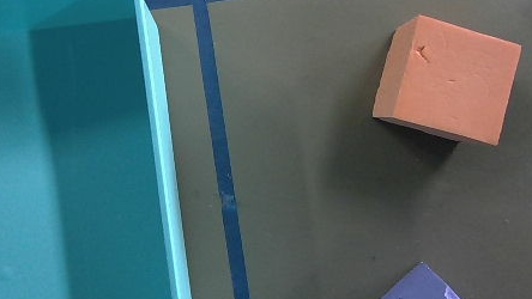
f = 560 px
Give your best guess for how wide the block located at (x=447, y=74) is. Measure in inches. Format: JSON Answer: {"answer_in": 3.0}
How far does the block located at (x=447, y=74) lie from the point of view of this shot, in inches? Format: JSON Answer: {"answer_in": 12.5}
